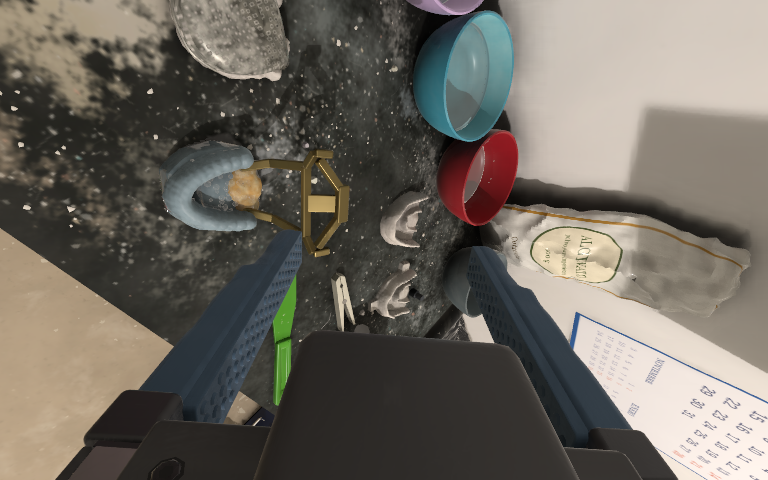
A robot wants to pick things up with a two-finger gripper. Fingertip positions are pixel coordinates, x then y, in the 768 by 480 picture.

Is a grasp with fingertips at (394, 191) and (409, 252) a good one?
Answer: Yes

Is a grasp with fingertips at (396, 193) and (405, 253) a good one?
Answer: Yes

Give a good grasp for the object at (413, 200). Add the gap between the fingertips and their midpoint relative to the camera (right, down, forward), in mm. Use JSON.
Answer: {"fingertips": [[400, 250], [402, 190]], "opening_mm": 74, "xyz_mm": [20, -20, 390]}

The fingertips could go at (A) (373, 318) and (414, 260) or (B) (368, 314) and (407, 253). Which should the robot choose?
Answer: A

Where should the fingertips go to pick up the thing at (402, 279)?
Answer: [[389, 320], [394, 267]]

